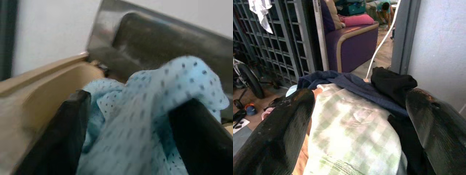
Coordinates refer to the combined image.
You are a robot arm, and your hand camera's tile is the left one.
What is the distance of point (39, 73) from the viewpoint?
0.203 metres

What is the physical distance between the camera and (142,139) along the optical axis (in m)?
0.064

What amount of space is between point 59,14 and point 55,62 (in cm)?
32.7

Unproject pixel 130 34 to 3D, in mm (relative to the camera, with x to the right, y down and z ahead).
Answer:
(29, -109, 321)

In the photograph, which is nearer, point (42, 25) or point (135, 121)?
point (135, 121)

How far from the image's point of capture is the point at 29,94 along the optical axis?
171 millimetres

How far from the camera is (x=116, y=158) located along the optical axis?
0.063 m

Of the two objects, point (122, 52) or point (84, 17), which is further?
point (84, 17)

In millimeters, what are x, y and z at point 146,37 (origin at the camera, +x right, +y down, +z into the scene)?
(64, -103, 319)

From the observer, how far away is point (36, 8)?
0.502 metres

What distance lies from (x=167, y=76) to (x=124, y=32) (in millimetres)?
278

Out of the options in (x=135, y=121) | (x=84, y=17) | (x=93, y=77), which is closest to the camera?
(x=135, y=121)

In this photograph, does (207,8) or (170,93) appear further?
(207,8)

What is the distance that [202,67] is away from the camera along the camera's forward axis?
0.217 ft

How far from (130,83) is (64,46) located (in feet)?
1.633

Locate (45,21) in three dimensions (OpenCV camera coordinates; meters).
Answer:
(-0.243, -0.218, 0.509)

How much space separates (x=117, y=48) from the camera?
328mm

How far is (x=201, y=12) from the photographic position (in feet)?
1.315

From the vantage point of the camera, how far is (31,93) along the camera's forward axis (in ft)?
0.574

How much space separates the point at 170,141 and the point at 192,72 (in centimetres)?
4.1

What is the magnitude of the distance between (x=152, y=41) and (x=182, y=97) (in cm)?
27.5

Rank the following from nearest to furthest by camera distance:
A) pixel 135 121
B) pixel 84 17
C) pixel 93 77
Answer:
pixel 135 121
pixel 93 77
pixel 84 17
